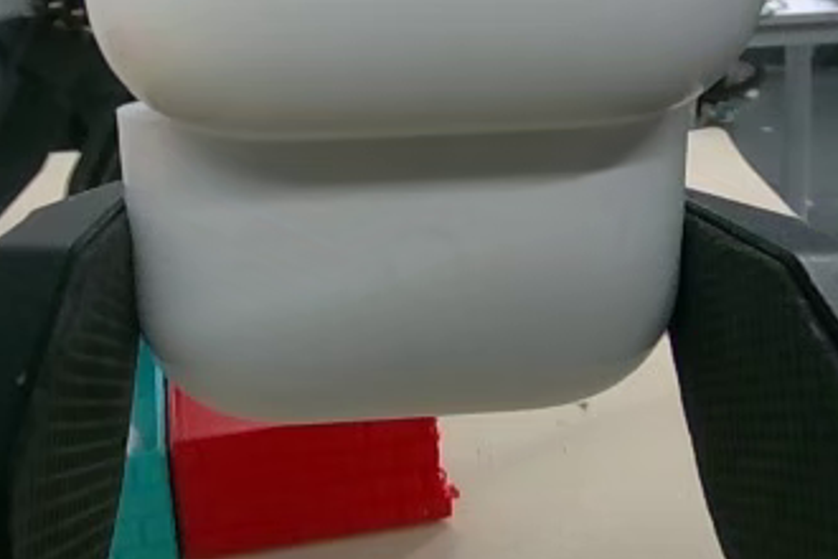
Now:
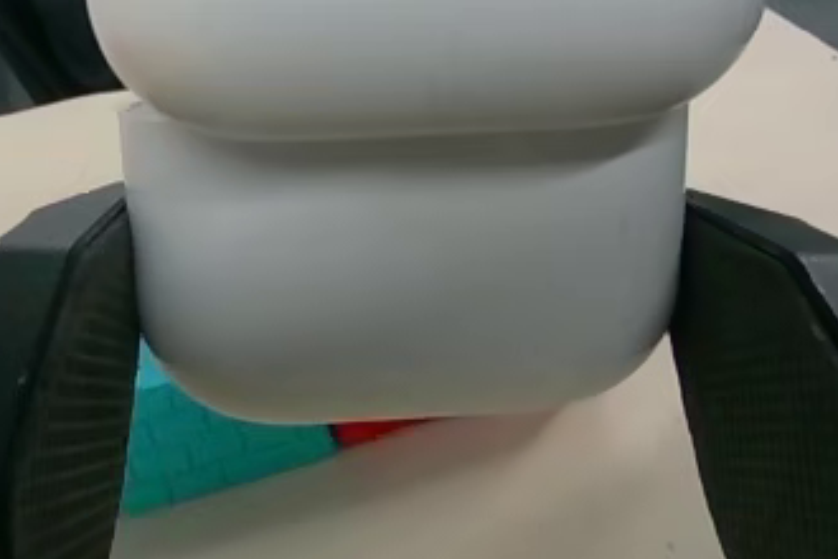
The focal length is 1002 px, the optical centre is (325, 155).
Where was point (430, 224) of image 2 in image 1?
moved
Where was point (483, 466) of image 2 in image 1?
out of view
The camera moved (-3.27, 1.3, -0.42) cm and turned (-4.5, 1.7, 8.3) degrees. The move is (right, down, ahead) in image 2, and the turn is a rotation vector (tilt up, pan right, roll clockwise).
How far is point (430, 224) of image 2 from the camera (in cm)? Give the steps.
Match in image 1: it moved, so can't triangulate
Estimated depth ~ 8.3 cm
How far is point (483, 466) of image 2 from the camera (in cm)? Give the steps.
Match in image 1: out of view, so can't triangulate
Estimated depth ~ 29.0 cm
